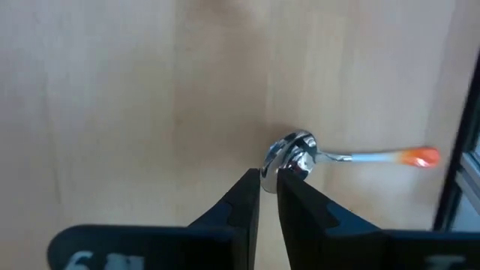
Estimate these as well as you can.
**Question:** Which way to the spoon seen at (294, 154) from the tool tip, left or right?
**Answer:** Right

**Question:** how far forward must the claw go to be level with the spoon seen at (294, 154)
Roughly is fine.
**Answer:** About 3 cm

